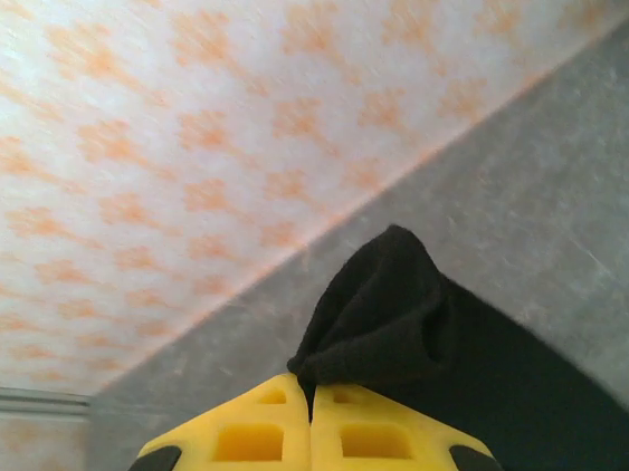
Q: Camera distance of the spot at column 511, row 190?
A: Close to 44.7 centimeters.
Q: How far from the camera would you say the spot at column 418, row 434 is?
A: Approximately 6.7 centimeters.
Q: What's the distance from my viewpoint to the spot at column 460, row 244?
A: It's roughly 46.1 centimeters from the lens.
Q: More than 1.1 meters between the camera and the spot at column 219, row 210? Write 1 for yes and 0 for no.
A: 0
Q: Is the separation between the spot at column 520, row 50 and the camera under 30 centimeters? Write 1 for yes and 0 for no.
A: 0
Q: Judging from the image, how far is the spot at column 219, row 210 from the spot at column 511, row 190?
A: 32.9 centimeters
